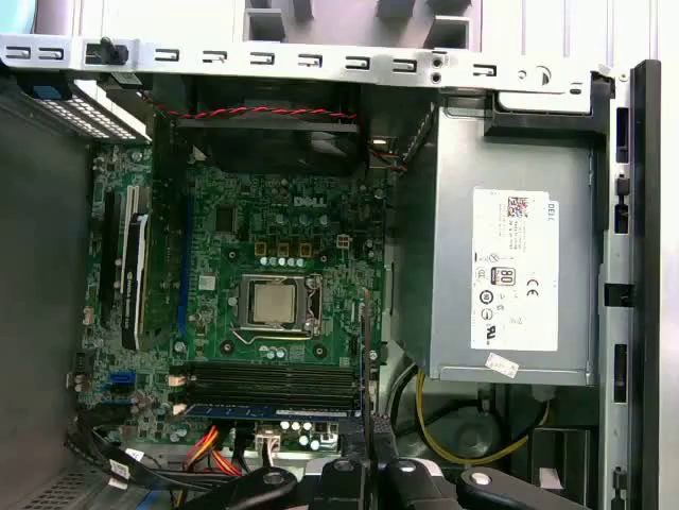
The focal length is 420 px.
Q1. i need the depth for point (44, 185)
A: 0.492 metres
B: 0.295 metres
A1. B

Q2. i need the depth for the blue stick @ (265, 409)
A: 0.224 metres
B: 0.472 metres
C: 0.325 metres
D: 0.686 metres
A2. C

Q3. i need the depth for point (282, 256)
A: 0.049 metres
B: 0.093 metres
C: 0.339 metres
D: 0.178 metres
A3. C

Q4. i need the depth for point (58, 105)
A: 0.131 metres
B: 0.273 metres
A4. B

